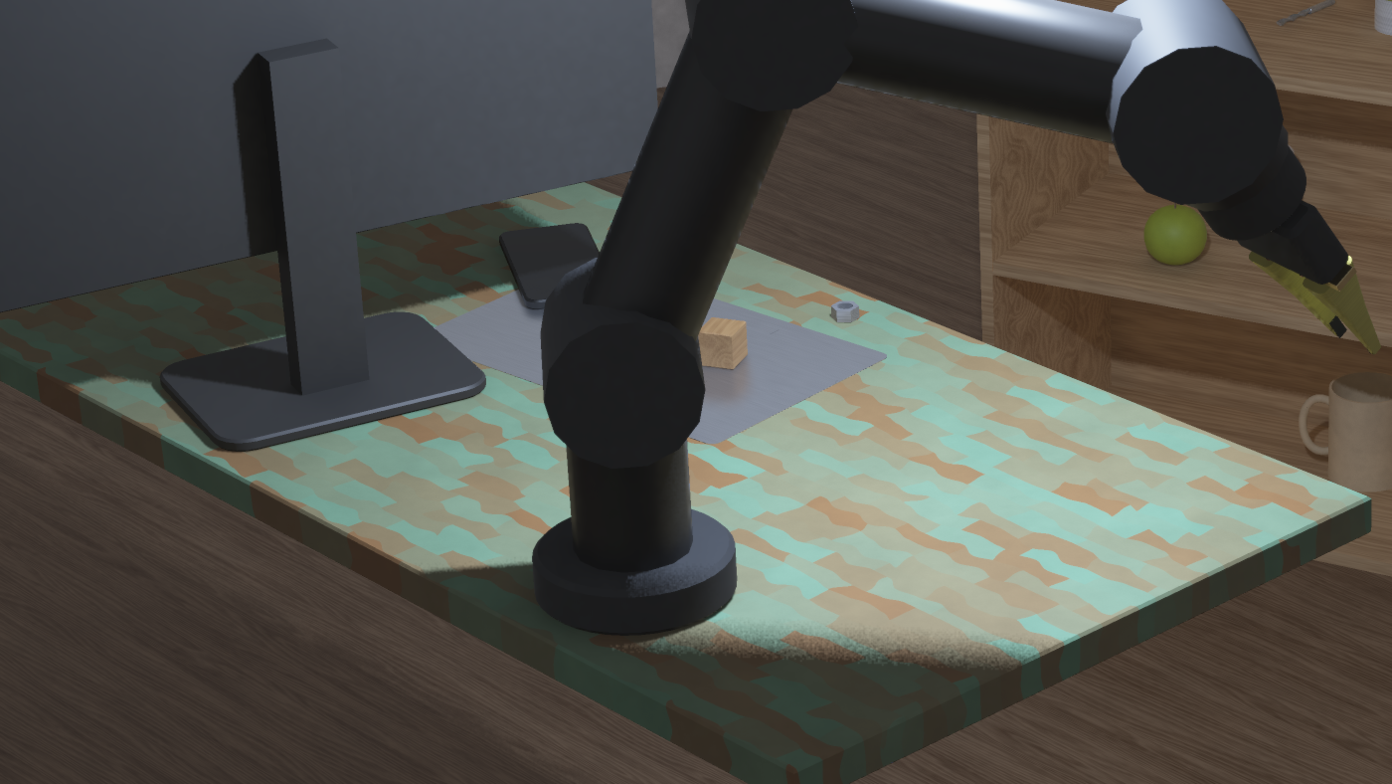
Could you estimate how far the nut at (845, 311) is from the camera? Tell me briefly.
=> 3.30 m, roughly.
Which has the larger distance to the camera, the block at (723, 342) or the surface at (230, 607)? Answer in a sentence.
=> The surface at (230, 607) sits farther back.
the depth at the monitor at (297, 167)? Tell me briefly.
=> 3.13 m or so.
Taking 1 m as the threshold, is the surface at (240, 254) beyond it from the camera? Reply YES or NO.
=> YES
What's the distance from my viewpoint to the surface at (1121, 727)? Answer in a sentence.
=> The depth is 4.50 m.
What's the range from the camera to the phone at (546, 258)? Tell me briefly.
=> About 3.43 m.
